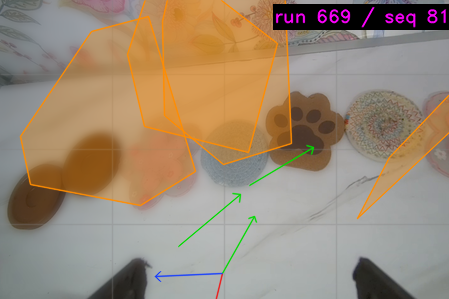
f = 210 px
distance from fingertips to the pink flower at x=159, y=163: 307 mm
